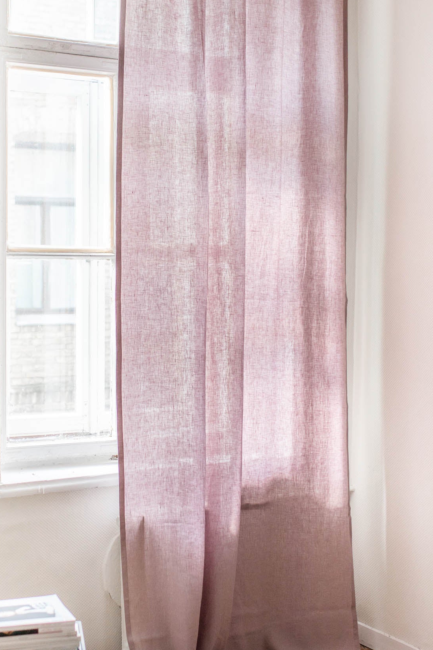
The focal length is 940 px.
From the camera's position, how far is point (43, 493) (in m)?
2.83

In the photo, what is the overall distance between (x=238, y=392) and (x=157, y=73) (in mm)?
998

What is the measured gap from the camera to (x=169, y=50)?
9.27ft

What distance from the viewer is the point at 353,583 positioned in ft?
10.4

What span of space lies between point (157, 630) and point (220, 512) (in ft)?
1.31

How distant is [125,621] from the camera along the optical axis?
285cm

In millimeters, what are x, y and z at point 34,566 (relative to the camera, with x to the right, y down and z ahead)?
(-549, 730, 2819)

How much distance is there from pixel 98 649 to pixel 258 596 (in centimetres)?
53

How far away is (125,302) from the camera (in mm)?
2790

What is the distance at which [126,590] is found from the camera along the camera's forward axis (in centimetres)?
282

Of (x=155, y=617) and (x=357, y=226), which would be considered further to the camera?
(x=357, y=226)

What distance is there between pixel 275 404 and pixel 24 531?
2.90ft

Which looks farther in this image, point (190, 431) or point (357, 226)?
point (357, 226)

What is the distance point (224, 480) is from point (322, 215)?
92 cm

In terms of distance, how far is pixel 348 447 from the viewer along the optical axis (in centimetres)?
330

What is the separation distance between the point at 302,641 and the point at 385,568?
39cm

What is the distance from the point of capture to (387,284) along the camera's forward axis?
3.23 meters

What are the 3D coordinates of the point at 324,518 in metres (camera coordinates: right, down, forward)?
(0.36, 0.64, 3.14)

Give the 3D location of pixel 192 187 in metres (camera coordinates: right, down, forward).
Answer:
(-0.07, -0.42, 2.85)

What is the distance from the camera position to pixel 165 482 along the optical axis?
283 cm
